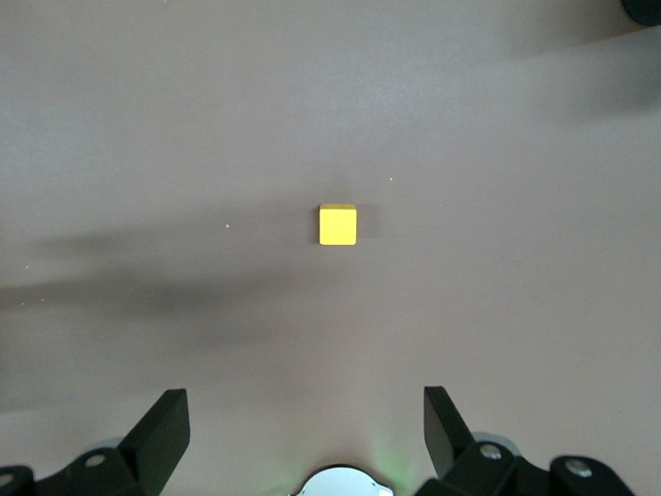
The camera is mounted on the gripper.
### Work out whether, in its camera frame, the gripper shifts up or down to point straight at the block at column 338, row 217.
Up.

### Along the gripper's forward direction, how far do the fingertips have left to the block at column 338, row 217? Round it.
15 in.

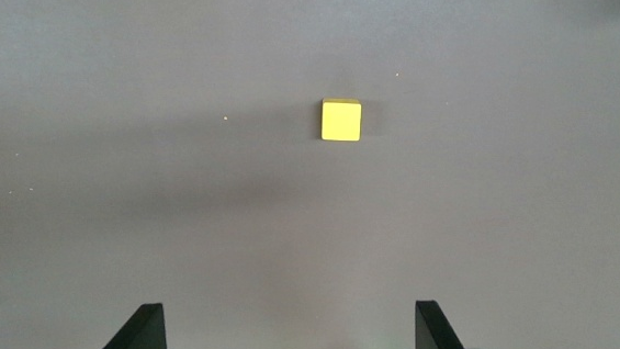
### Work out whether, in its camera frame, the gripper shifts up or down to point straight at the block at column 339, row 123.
Up.

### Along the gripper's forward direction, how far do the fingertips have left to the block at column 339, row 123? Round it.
16 in.

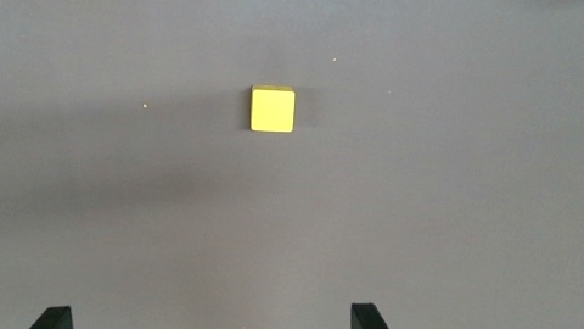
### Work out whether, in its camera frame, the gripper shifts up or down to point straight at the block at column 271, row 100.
Up.

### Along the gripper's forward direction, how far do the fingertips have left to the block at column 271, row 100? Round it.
16 in.

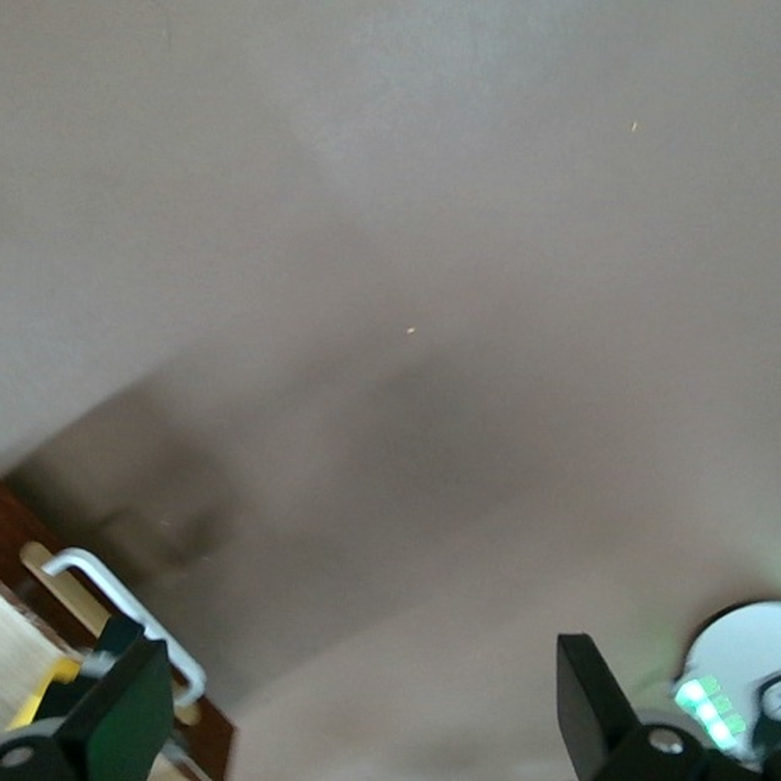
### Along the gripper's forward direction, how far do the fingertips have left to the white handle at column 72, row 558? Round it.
13 in.

